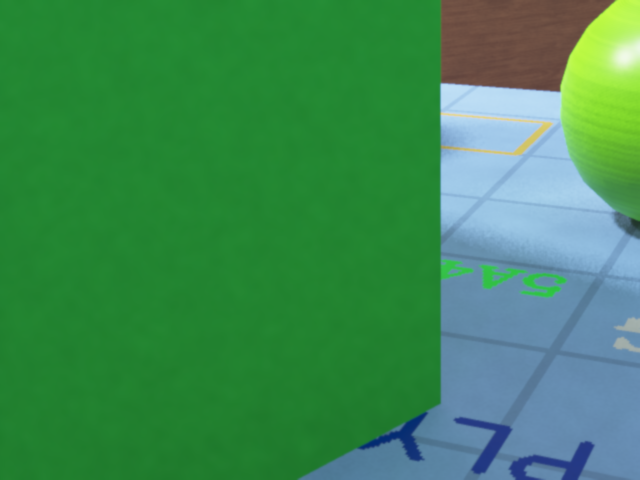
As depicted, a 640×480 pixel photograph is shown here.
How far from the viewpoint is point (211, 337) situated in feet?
0.690

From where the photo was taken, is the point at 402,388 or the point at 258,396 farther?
the point at 402,388

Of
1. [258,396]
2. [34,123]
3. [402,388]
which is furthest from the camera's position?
[402,388]

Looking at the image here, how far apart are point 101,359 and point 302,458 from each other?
0.055m

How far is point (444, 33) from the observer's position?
3.398 meters

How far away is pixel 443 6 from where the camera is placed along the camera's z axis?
3370mm

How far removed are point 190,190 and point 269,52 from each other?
1.06 inches

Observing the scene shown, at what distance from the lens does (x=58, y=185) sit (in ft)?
0.596

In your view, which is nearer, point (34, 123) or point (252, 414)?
point (34, 123)

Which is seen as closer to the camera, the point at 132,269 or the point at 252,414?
the point at 132,269

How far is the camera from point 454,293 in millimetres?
316

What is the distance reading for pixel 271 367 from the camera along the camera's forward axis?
0.222m

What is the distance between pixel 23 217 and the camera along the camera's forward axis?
179 millimetres

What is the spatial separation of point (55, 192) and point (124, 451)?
0.048 metres

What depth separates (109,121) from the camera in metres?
0.185

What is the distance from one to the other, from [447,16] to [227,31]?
3263 mm

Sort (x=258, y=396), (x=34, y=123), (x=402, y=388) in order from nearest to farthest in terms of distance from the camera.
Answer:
1. (x=34, y=123)
2. (x=258, y=396)
3. (x=402, y=388)

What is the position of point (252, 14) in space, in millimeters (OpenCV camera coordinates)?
(-11, -37, 199)

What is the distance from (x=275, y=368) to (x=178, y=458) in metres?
0.025

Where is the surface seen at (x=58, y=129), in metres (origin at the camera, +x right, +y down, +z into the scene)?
(-0.039, -0.016, 0.179)

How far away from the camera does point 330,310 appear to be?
0.753 feet

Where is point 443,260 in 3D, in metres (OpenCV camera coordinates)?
(0.034, 0.006, 0.337)
